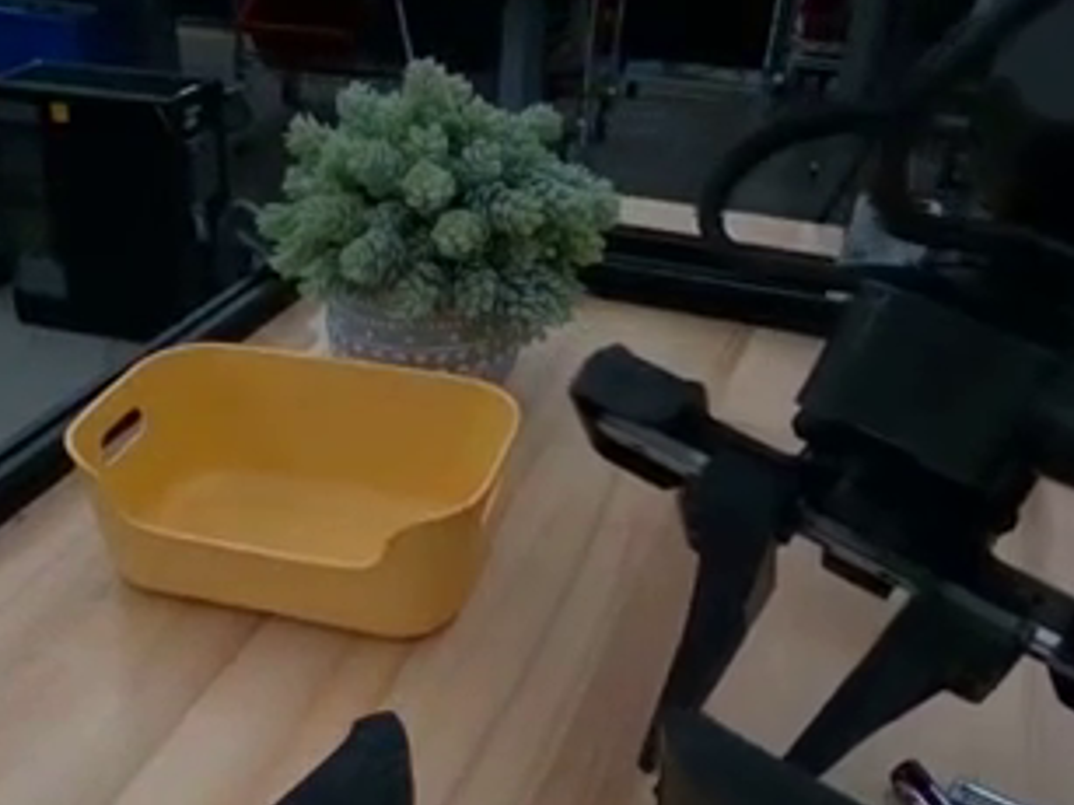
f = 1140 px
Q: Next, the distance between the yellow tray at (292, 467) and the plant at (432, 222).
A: 0.116 m or so.
